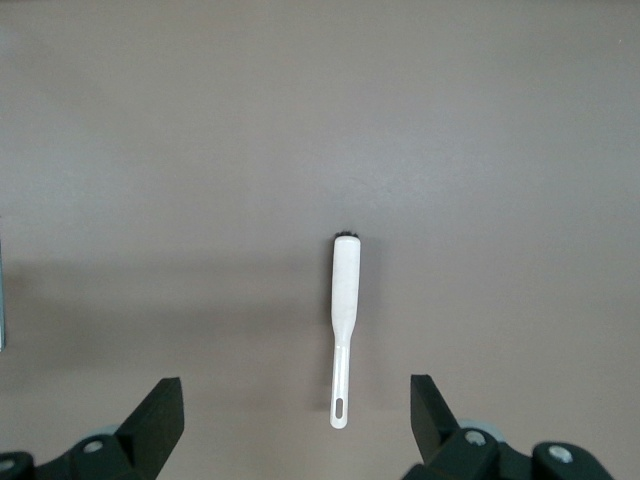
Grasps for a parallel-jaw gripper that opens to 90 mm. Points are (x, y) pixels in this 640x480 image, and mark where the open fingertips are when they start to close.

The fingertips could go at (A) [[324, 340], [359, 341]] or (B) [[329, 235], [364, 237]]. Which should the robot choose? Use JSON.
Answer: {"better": "A", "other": "off_balance"}

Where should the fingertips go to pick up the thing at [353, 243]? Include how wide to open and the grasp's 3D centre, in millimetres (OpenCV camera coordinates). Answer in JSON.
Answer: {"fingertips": [[325, 322], [361, 323]], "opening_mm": 55, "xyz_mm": [32, 126, 600]}

